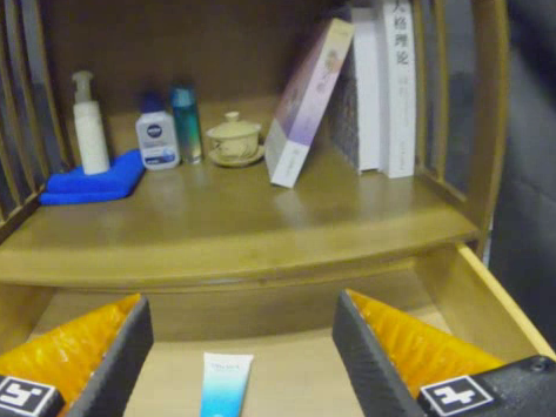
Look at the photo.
**checking depth order, the wooden cabinet at pixel (191, 74) or the drawer at pixel (481, 298) nearer the camera?**
the drawer

**Quick sanity check: the counter at pixel (214, 222) more than 900 mm out from the camera?**
no

**How far is the slim teal bottle at pixel (188, 125) from the wooden cabinet at pixel (191, 74) (millimetres)?**
93 mm

**What is the true 3D distance from the folded blue cloth at pixel (93, 182) to the white pump bottle at pixel (91, 125) (millimetres)?**
122 mm

